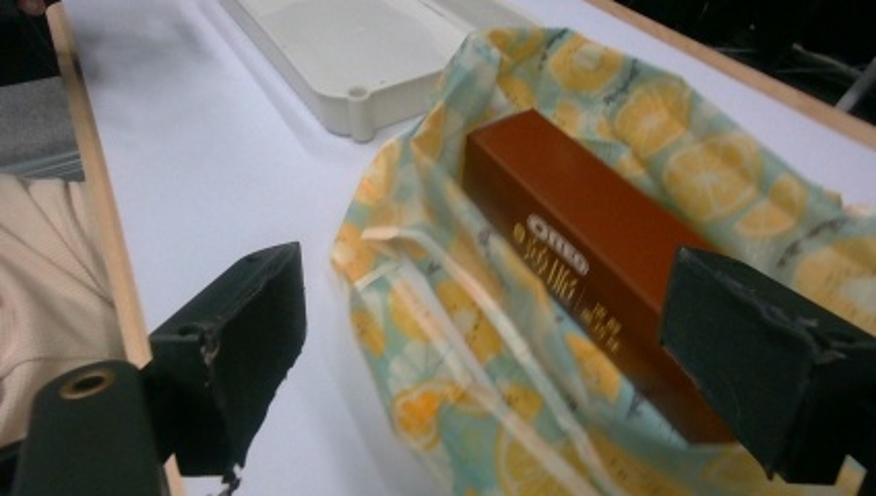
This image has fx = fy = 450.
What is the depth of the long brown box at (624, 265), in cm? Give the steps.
Physical span ≈ 6.7 cm
Edge pixels: (570, 315), (677, 219)
Span in pixels = sqrt((677 - 570)^2 + (315 - 219)^2) = 144 px
Depth = focal length * physical span / span in pixels = 450 * 6.7 / 144 = 20.9 cm
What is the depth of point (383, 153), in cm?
28.5
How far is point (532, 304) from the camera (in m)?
0.160
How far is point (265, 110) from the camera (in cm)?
35.3
